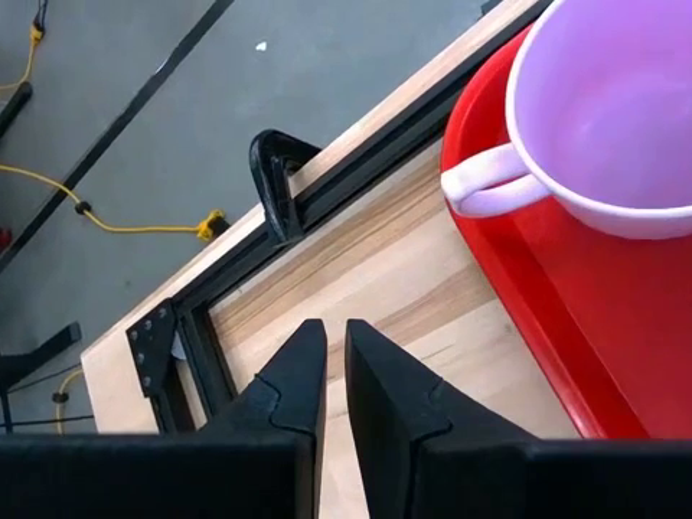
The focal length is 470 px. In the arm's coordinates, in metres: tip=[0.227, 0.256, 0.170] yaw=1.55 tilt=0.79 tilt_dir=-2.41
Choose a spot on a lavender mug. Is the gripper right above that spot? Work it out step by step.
Lavender mug: at (640, 116)
Going straight down, the gripper lands at: (501, 351)
Offset right in the picture ≈ 0.073 m
Offset up in the picture ≈ 0.102 m
Picture right, in the arm's axes = (cos(yaw), sin(yaw)) = (cos(1.55), sin(1.55)) = (0.021, 1.000)
Picture up, in the arm's axes = (-sin(yaw), cos(yaw)) = (-1.000, 0.021)
Move = offset right · picture right + offset up · picture up = 0.073 · (0.021, 1.000) + 0.102 · (-1.000, 0.021) = (-0.100, 0.075) m
Target = tip + move = (0.227, 0.256) + (-0.100, 0.075) = (0.127, 0.331) m
Distance to move = √((-0.100)² + 0.075²) = 0.125 m
Lined up (within 0.02 m)? 0.125 ≥ 0.02, so no
